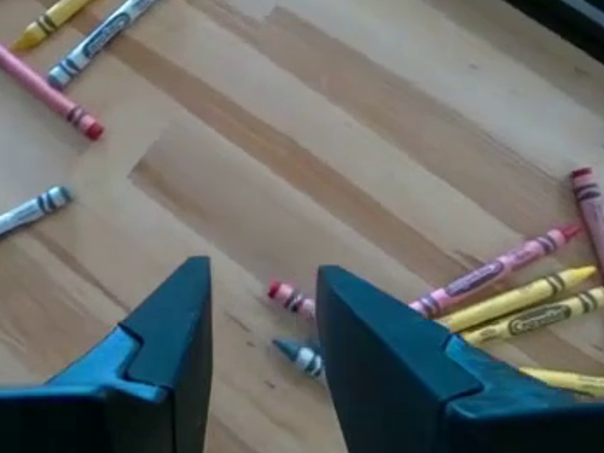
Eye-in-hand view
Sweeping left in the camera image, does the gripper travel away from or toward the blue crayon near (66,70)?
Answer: Toward.
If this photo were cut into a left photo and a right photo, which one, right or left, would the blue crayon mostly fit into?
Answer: Left.
